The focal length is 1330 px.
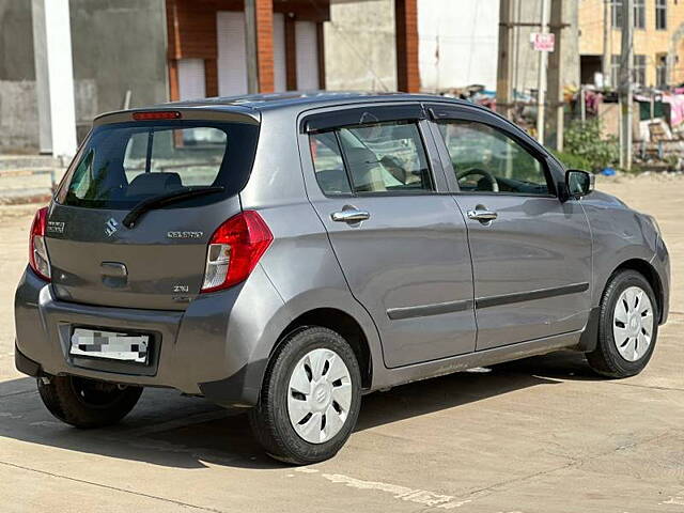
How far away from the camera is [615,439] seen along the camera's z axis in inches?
265

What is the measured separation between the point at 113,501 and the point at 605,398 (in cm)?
320

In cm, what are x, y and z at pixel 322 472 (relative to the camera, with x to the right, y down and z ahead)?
(-9, 101, 621)

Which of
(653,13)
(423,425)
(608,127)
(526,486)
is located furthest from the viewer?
(653,13)

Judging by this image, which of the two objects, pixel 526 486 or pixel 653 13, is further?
pixel 653 13

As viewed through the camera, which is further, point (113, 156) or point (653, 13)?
point (653, 13)

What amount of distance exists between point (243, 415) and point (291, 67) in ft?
104

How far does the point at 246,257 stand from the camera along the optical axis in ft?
19.9

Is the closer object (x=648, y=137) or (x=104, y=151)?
(x=104, y=151)

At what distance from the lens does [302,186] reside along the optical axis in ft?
21.0

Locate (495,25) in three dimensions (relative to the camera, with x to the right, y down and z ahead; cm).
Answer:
(553, -834, 4778)

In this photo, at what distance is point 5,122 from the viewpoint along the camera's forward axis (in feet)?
129

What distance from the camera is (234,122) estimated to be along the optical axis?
6.44 m

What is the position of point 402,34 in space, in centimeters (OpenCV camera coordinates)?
(154, -565, 3378)

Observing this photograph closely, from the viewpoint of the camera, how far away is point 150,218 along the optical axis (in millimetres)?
6316

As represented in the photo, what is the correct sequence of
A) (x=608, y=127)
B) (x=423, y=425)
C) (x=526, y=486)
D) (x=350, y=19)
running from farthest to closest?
(x=350, y=19) → (x=608, y=127) → (x=423, y=425) → (x=526, y=486)

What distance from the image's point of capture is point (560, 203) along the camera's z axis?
7.70m

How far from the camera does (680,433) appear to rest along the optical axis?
6840mm

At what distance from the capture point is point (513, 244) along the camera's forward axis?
730cm

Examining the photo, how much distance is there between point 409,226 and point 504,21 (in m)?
18.3

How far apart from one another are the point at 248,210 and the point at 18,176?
70.4 feet

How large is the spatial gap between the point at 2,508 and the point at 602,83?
149 ft

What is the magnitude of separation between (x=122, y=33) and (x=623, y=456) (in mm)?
32413
